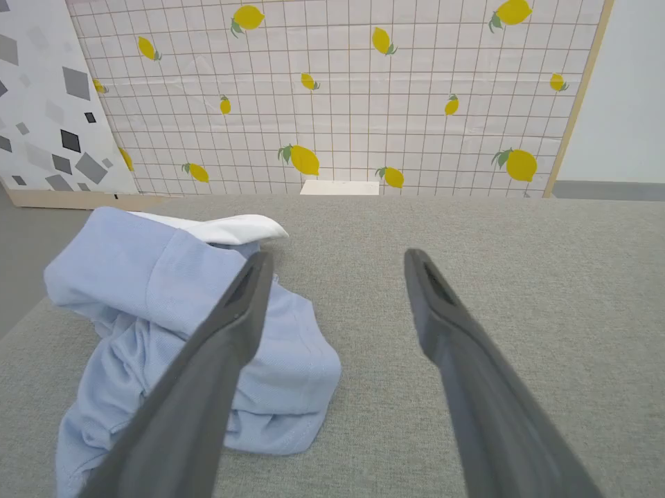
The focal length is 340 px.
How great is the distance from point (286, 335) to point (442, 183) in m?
0.850

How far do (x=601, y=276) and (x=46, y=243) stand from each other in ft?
4.544

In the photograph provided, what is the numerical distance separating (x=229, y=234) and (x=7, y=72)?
1156mm

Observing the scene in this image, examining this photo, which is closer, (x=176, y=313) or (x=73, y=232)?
(x=176, y=313)

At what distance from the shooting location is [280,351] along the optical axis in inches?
7.53

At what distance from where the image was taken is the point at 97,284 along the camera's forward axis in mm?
192

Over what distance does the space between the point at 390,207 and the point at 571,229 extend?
0.662 feet

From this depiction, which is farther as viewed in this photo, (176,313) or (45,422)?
(45,422)

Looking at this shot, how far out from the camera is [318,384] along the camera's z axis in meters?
0.191

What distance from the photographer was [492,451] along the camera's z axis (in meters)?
0.057

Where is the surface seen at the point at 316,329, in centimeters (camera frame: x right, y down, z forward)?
(-1.2, 5.8, 24.8)

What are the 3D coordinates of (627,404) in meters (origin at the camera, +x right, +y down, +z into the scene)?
(0.188, 0.100, 0.213)

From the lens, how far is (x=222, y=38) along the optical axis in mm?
787

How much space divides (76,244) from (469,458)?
247mm

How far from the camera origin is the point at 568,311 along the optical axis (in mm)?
273

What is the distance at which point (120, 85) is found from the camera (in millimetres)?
882

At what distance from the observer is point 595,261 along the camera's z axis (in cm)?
32.2

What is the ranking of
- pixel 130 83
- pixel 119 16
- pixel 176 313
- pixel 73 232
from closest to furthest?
pixel 176 313 → pixel 119 16 → pixel 130 83 → pixel 73 232

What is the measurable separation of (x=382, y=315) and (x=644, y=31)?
113.3 centimetres

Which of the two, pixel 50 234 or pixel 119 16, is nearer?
pixel 119 16

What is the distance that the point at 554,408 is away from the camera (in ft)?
0.704

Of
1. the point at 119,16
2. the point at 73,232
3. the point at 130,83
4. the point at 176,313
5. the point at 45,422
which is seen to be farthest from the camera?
the point at 73,232

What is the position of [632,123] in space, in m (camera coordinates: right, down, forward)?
(0.886, -0.372, 0.966)
